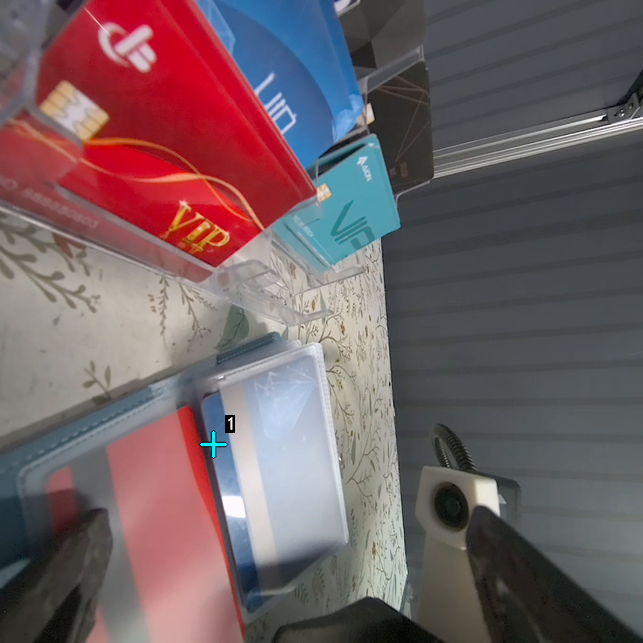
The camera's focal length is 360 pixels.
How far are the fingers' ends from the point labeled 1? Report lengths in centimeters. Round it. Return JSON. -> {"result_cm": 4}
